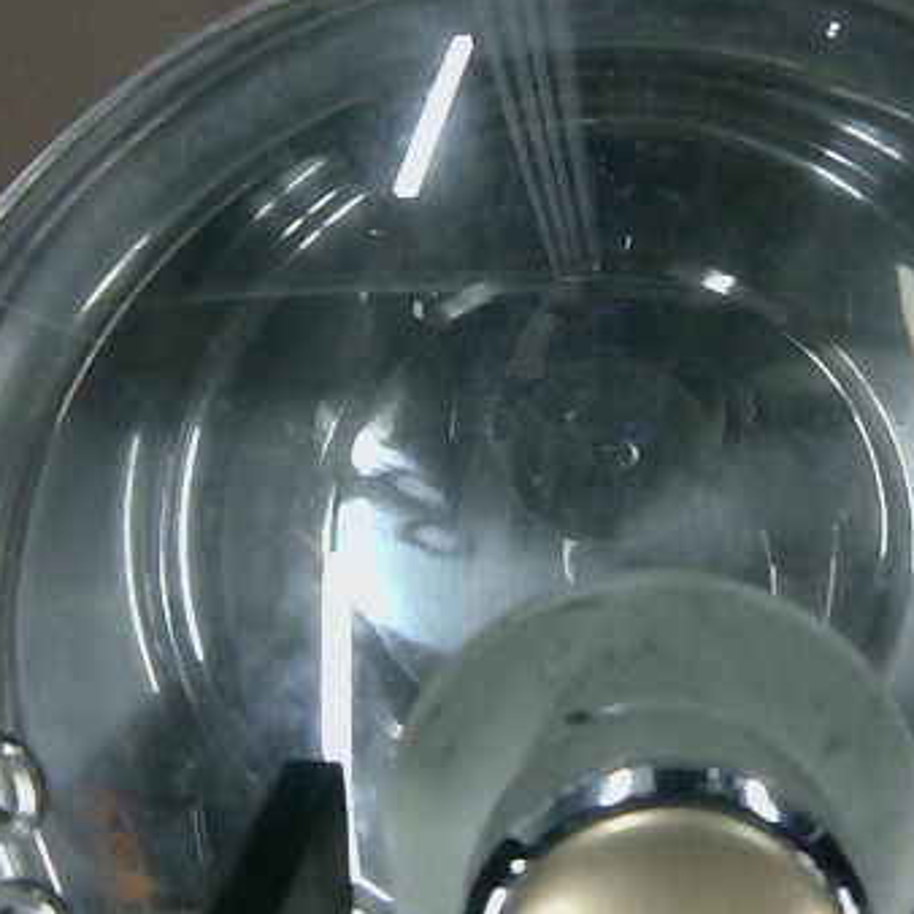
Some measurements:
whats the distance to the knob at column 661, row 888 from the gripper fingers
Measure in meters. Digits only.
0.033
